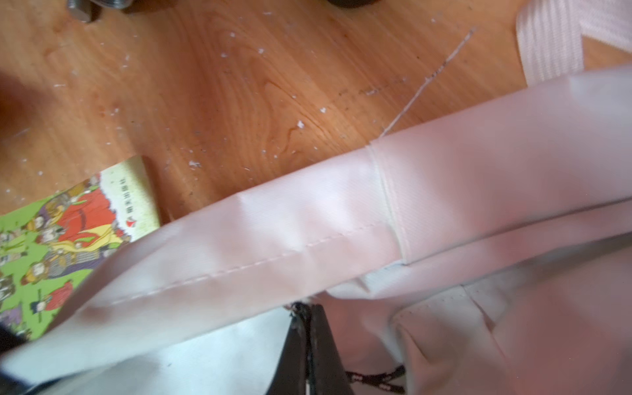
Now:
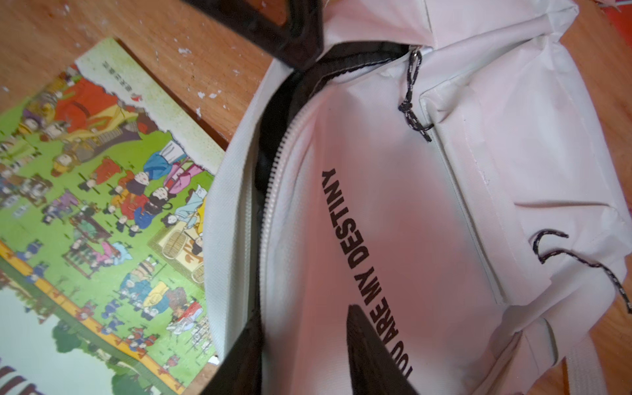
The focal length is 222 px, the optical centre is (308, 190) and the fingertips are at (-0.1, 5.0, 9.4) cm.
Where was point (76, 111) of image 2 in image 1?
[77, 220]
